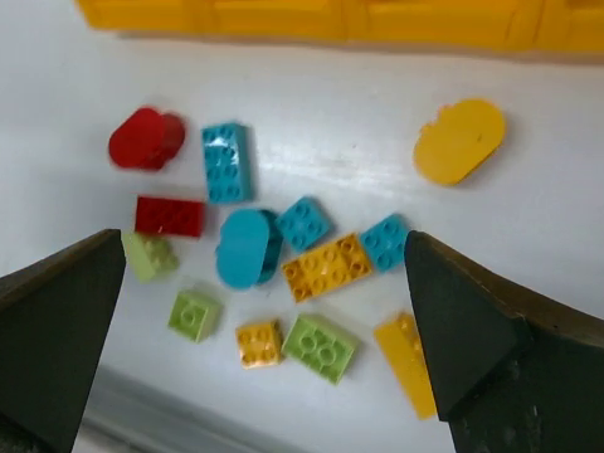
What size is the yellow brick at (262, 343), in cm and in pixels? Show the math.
Real span ≈ 3.3 cm
Edges: (239, 348), (280, 341)
Apparent span = √((280 - 239)² + (348 - 341)²) = 42 px
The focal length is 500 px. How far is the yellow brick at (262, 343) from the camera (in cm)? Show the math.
Depth = focal length · real span / apparent span = 500 · 3.3 / 42 = 39.3 cm
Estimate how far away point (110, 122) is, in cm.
46.1
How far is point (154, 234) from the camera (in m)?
0.414
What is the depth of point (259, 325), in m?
0.375
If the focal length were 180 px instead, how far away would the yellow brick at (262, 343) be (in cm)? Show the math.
Depth = focal length · real span / apparent span = 180 · 3.3 / 42 = 14.1 cm
